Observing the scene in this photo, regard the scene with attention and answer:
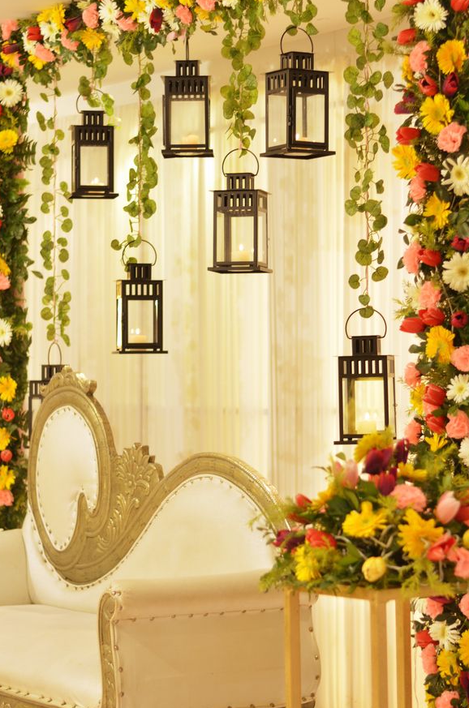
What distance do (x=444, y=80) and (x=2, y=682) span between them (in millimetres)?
2280

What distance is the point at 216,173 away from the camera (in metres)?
6.24

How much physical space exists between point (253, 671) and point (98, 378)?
3283 millimetres

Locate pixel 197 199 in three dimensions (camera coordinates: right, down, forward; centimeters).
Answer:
(-18, -74, 636)

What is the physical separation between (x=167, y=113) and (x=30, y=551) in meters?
1.79

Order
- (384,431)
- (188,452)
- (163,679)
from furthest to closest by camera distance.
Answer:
(188,452) > (163,679) > (384,431)

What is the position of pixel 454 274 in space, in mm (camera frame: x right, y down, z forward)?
(633, -229, 3836)

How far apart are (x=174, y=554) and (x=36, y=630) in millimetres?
515

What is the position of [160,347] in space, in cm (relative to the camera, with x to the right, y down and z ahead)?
(-28, -2, 509)

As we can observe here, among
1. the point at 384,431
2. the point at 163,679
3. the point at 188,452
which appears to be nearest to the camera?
the point at 384,431

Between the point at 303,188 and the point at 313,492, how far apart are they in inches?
50.9

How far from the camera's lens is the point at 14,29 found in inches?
226

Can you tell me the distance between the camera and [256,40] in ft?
15.2

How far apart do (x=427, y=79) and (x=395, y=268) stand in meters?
1.51

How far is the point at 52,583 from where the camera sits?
16.6 feet

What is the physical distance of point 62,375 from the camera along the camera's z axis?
512 cm

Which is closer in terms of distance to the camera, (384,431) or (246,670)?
(384,431)

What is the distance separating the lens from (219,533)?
4.19m

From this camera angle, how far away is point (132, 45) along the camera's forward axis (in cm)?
527

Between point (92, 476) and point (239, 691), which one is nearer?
point (239, 691)

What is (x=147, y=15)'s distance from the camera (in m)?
5.12

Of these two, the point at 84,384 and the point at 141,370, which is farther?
the point at 141,370

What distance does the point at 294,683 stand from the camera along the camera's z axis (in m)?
3.09
